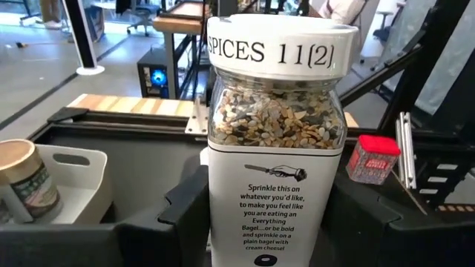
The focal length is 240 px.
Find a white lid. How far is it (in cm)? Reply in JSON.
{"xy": [256, 41], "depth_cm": 6.0}
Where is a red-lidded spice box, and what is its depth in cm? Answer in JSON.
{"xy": [376, 151], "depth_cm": 41.8}
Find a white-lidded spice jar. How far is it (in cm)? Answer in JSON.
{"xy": [24, 170], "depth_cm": 28.3}
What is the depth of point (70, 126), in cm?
50.6
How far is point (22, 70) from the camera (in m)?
2.66
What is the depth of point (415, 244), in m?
0.05
